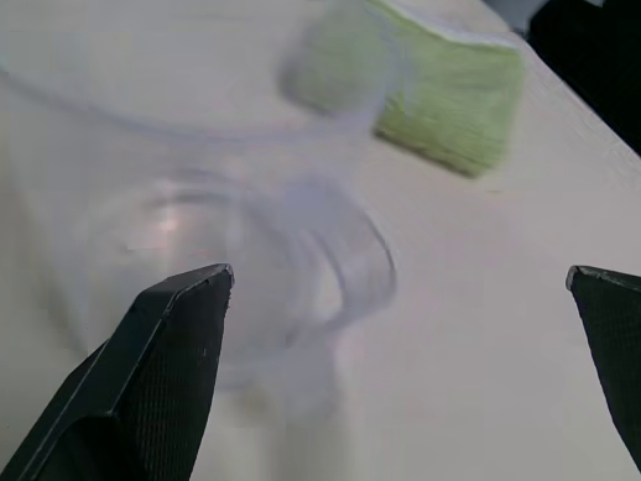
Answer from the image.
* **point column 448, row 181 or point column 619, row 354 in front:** point column 619, row 354
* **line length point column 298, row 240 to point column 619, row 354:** 0.15 m
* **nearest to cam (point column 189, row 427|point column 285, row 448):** point column 189, row 427
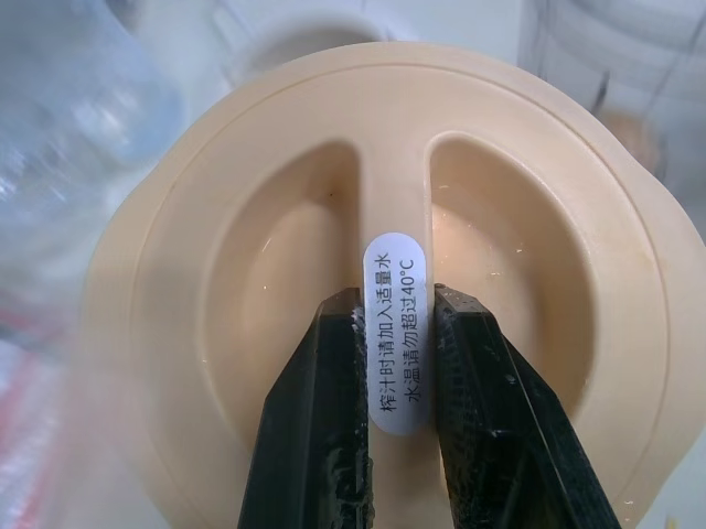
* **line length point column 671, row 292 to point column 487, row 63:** 0.07 m
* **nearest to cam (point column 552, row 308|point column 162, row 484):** point column 162, row 484
